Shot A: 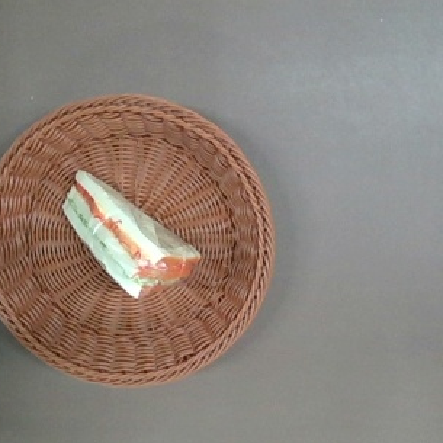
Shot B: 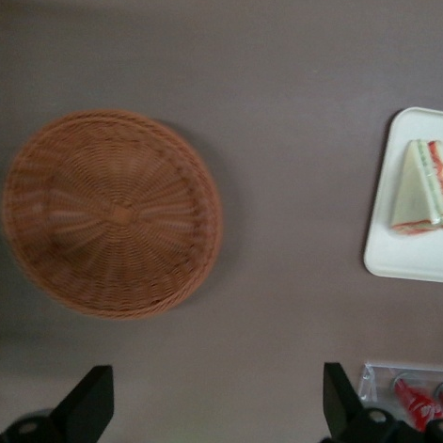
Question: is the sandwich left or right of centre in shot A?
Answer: Left.

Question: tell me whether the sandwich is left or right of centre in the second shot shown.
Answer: Right.

